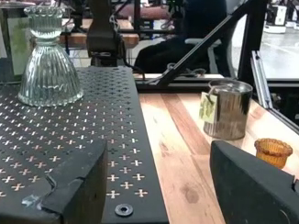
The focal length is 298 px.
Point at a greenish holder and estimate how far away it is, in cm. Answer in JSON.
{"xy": [50, 57], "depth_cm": 30.2}
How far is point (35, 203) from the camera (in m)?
0.06
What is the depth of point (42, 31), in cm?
29.6
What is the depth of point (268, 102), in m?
0.68
